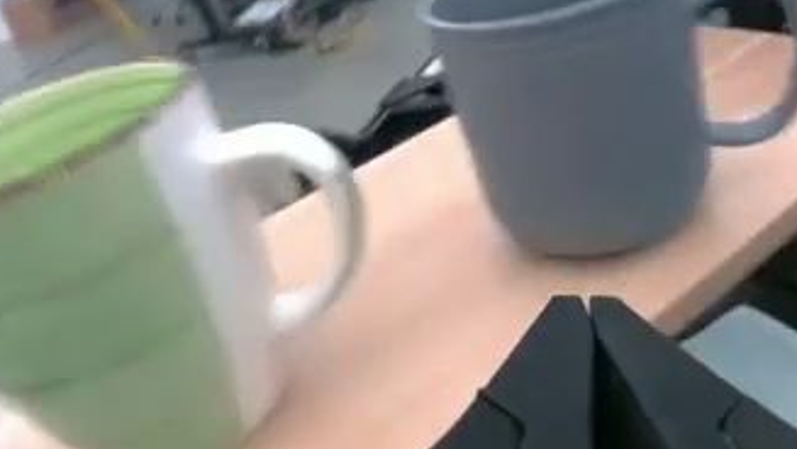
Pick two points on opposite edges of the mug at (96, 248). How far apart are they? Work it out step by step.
Real span: about 9.1 cm
Edges: (0, 392), (202, 90)
Span in the image = sqrt((202 - 0)^2 + (392 - 90)^2) = 363 px
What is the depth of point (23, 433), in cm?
27.3
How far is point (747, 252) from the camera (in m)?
0.26
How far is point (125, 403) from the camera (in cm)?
20.2
